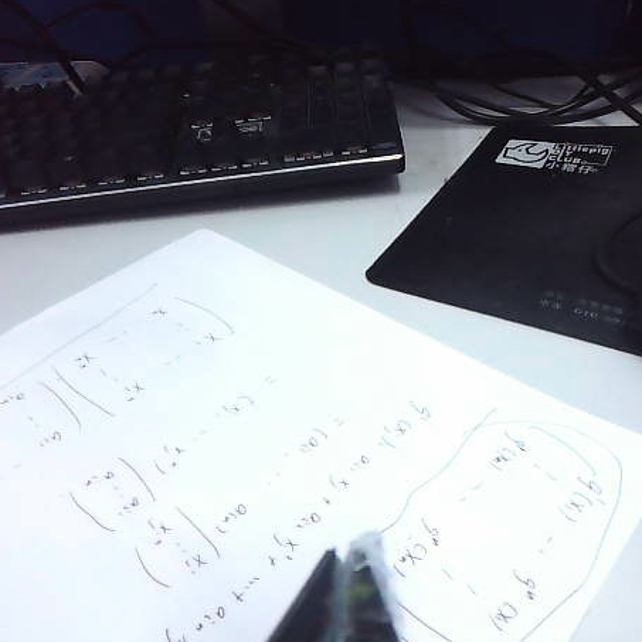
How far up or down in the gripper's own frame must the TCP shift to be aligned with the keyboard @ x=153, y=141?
39 mm down
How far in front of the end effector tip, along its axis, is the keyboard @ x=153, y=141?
~330 mm
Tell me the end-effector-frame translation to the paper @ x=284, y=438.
43 mm left; 102 mm down; 134 mm forward
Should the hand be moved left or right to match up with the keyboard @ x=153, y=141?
Left
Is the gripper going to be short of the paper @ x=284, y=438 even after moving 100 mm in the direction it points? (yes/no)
Yes
